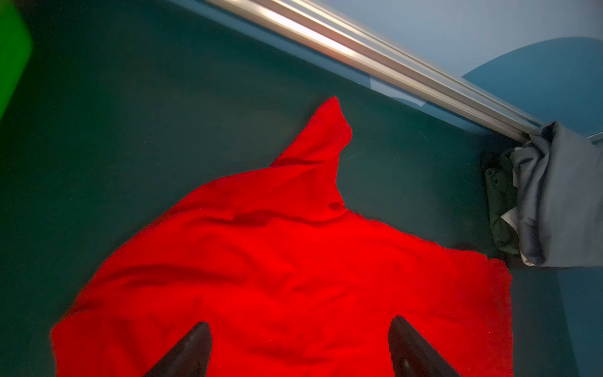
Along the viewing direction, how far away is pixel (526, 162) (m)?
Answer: The depth is 0.364 m.
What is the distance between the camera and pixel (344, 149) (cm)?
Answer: Approximately 31.8 cm.
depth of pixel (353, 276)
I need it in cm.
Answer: 27.7 cm.
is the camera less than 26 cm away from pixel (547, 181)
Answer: no
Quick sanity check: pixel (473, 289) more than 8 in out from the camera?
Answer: yes
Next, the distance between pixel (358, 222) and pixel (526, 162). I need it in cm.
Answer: They're about 33.1 cm apart.
